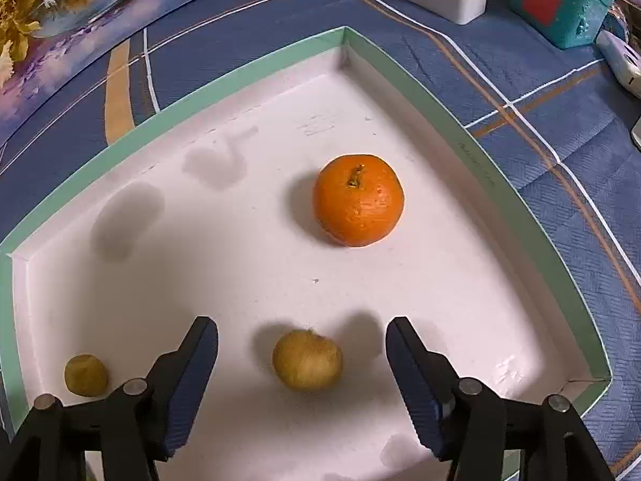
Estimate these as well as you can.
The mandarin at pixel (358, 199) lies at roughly 4.9 inches from the camera.
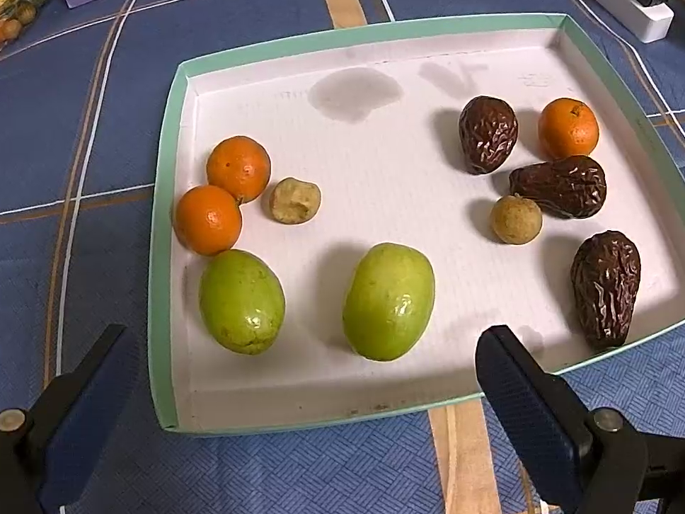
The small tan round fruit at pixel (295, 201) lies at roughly 8.6 inches from the camera.
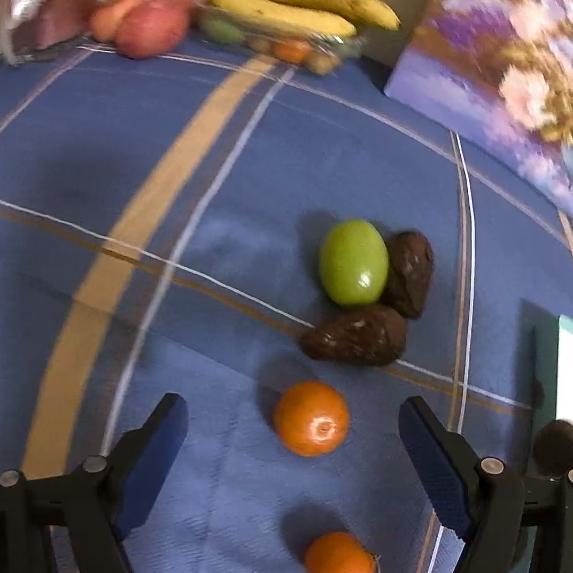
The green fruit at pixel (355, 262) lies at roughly 6.7 inches from the camera.
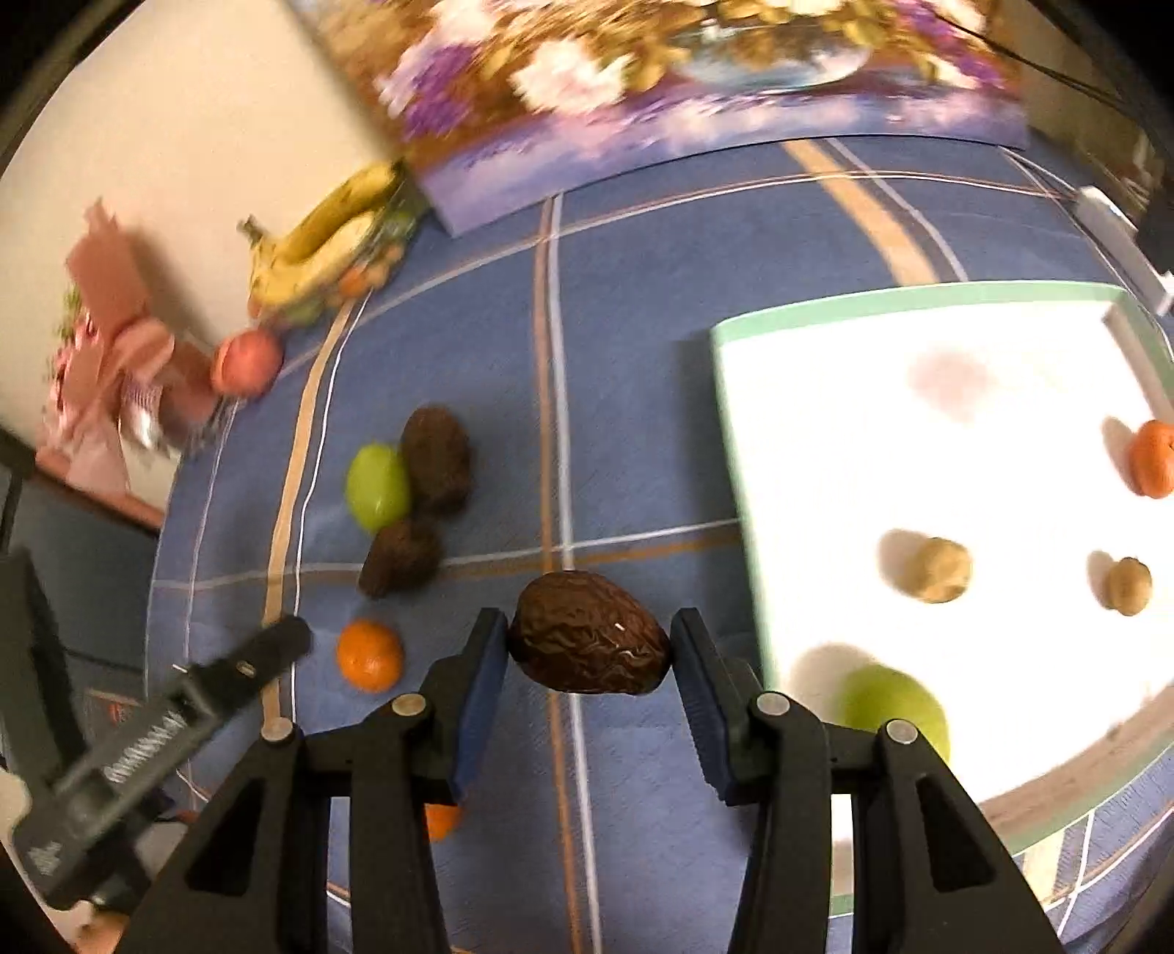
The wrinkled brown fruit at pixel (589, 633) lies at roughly 4.2 inches from the camera.
